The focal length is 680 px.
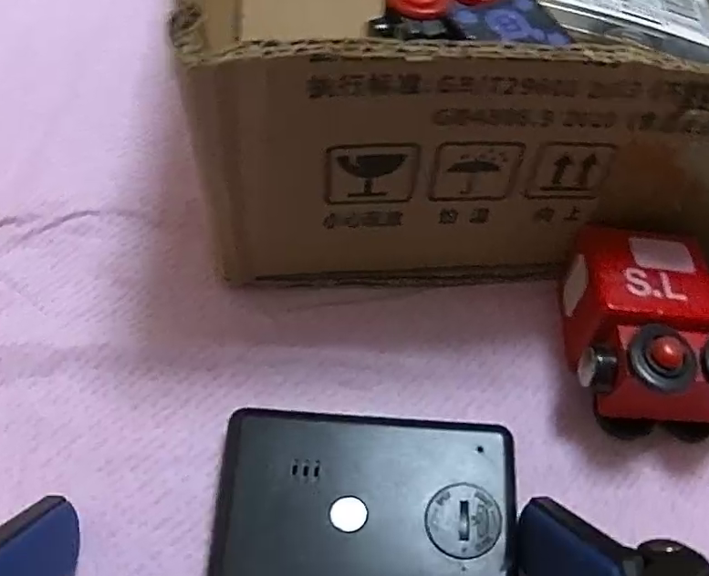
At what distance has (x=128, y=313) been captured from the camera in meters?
0.173

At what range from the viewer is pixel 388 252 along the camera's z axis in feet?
0.566

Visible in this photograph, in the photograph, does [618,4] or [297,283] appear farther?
[618,4]

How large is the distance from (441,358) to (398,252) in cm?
2.9

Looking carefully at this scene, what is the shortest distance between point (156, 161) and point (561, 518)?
0.515 ft

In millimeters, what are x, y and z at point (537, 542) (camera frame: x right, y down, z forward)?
(37, 50, 125)

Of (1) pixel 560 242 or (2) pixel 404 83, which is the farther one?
(1) pixel 560 242

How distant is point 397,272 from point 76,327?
0.087 metres

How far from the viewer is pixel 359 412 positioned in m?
0.161

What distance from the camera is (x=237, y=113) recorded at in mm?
129

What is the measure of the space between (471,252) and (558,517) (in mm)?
77

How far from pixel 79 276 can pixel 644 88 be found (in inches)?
5.97

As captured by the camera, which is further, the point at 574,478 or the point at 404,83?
the point at 574,478

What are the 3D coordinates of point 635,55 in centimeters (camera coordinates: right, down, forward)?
(5.9, -4.9, 12.8)

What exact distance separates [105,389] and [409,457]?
0.251 ft

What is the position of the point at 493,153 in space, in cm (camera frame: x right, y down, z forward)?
(3.1, -3.0, 14.6)

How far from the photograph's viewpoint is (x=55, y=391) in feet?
0.520

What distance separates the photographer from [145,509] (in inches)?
5.66

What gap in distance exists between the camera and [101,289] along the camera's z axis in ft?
0.582

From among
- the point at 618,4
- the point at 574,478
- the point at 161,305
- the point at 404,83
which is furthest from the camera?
the point at 618,4

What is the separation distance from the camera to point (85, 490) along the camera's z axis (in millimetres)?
145

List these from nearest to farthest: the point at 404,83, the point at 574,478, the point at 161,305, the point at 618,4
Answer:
the point at 404,83
the point at 574,478
the point at 161,305
the point at 618,4

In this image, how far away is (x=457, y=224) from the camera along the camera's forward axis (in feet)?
0.543
